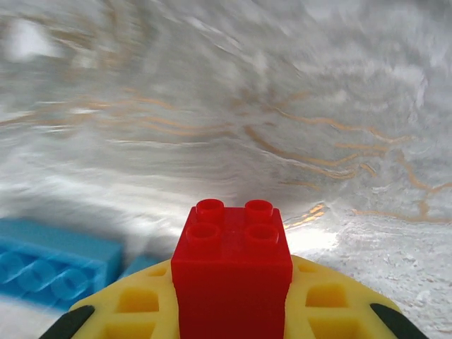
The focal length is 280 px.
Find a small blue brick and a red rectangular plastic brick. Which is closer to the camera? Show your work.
Small blue brick: at (52, 268), depth: about 12.5 cm
Red rectangular plastic brick: at (231, 261), depth: about 6.9 cm
Comparison: 6.9 < 12.5
Closer to the camera: red rectangular plastic brick
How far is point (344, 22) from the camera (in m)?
0.11
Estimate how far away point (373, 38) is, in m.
0.11
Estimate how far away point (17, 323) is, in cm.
16.1
